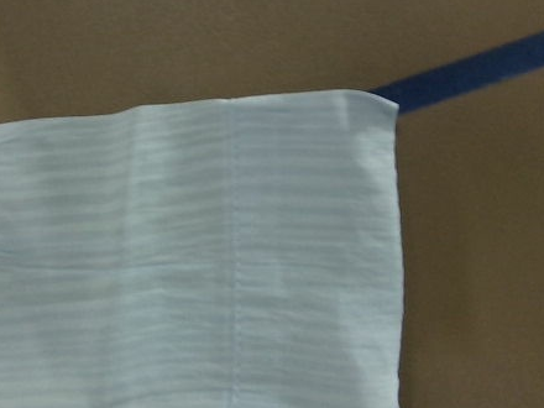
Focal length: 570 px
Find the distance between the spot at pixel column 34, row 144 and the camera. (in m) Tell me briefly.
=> Maybe 0.172 m.
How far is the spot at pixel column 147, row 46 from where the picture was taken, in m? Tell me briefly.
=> 0.170 m, roughly.
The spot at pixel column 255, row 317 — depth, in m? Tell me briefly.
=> Looks like 0.175 m.
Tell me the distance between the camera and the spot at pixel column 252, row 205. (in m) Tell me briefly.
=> It's about 0.173 m away.
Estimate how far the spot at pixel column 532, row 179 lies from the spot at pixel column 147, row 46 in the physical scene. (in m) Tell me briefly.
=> Somewhere around 0.121 m.
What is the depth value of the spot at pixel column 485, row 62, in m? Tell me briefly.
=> Somewhere near 0.170 m.
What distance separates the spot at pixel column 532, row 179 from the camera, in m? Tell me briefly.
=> Estimated at 0.172 m.
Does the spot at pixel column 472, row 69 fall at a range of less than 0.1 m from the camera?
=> No
